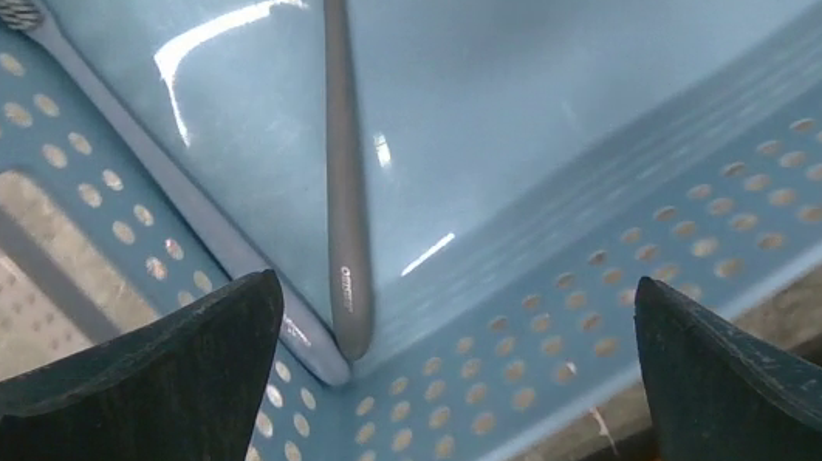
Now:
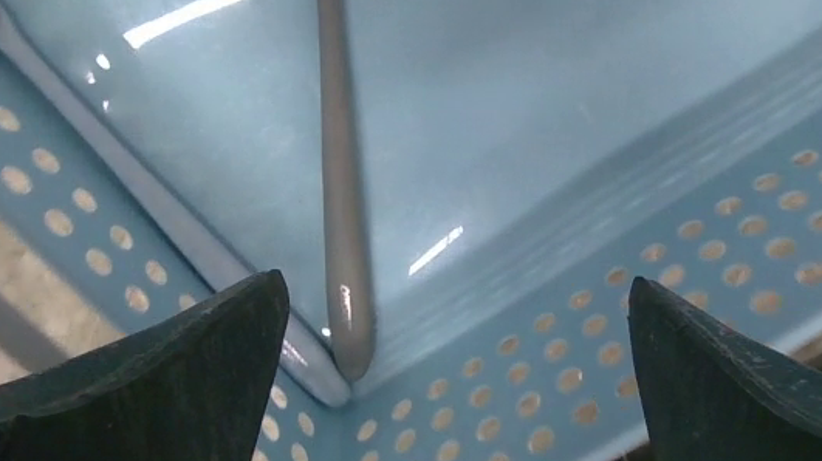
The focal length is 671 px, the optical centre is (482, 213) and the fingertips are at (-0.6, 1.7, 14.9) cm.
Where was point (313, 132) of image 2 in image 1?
[318, 126]
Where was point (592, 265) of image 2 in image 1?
[576, 250]
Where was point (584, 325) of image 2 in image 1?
[567, 300]
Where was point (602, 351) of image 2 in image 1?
[583, 321]
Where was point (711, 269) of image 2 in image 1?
[682, 246]
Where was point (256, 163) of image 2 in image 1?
[266, 153]
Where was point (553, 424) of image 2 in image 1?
[535, 385]
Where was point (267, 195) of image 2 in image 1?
[276, 183]
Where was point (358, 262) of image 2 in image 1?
[358, 248]
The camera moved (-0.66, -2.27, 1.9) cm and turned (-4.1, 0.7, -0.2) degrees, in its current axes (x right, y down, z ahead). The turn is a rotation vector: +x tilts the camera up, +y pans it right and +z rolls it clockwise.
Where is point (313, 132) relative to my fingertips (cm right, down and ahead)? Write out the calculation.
Match in image 1: (318, 126)
Lens distortion: small
With the camera's turn undone = (318, 126) rotated by (4.1, -0.7, 0.2) degrees = (308, 76)
Parallax in y = 76 - 132 = -56 px
Pixels from centre = 76 - 213 = -137 px
Depth = (focal length × move down - pixels from centre × move ahead) / parallax = (671 × (-2.27) - (-137) × 1.9) / (-56) = (-1523.17 - (-260.3)) / (-56) = -1262.87 / (-56) = 22.6 cm
Right of the camera = (x - centre x) × depth / focal length = (313 - 482) × 22.6 / 671 = -5.7 cm
Down from the camera = (y - centre y) × depth / focal length = (132 - 213) × 22.6 / 671 = -2.7 cm
From the fingertips = (right, down, depth) - fingertips = (-5.7, -2.7, 22.6) - (-0.6, 1.7, 14.9) = (-5.1, -4.4, 7.7) cm
Would closing now pinch that exact spot? no
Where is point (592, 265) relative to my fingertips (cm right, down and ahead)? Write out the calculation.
Match in image 1: (576, 250)
Lens distortion: small
With the camera's turn undone = (576, 250) rotated by (4.1, -0.7, 0.2) degrees = (567, 202)
Parallax in y = 202 - 265 = -63 px
Pixels from centre = 202 - 213 = -11 px
Depth = (focal length × move down - pixels from centre × move ahead) / parallax = (671 × (-2.27) - (-11) × 1.9) / (-63) = (-1523.17 - (-20.9)) / (-63) = -1502.27 / (-63) = 23.8 cm
Right of the camera = (x - centre x) × depth / focal length = (592 - 482) × 23.8 / 671 = 3.9 cm
Down from the camera = (y - centre y) × depth / focal length = (265 - 213) × 23.8 / 671 = 1.8 cm
From the fingertips = (right, down, depth) - fingertips = (3.9, 1.8, 23.8) - (-0.6, 1.7, 14.9) = (4.5, 0.1, 8.9) cm
Would closing now pinch that exact spot? no
